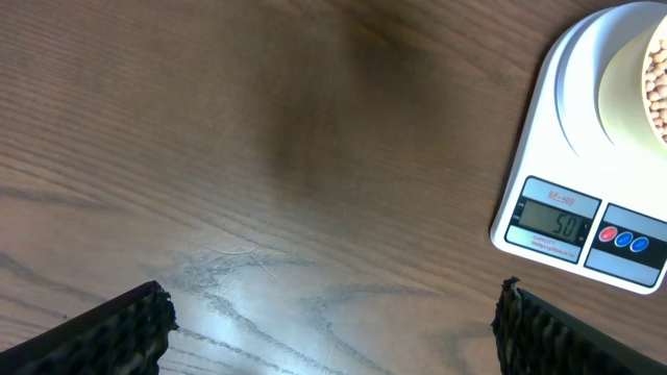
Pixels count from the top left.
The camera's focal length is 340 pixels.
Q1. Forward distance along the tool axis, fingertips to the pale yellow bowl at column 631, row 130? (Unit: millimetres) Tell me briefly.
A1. 154 mm along the approach axis.

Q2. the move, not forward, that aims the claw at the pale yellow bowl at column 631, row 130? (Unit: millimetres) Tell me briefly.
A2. Go 203 mm to the right and 6 mm up.

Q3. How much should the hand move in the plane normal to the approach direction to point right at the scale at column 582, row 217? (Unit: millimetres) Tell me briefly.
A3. You'd move 195 mm to the right and 66 mm down.

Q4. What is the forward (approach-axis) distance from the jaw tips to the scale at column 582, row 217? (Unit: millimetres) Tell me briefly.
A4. Roughly 158 mm ahead of the tips.

